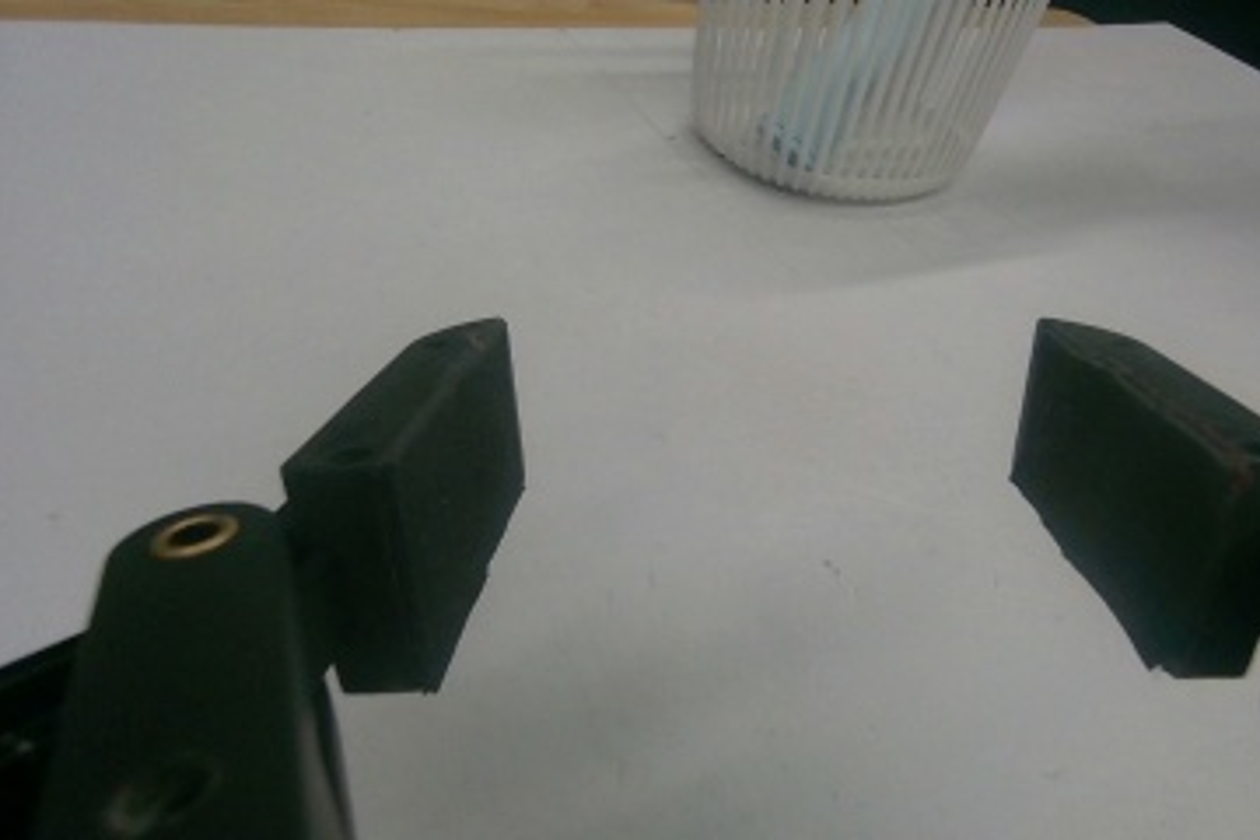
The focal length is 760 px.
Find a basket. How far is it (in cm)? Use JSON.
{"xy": [855, 92], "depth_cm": 26.9}
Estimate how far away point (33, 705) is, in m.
0.062
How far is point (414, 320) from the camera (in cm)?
20.7
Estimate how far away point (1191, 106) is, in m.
0.494
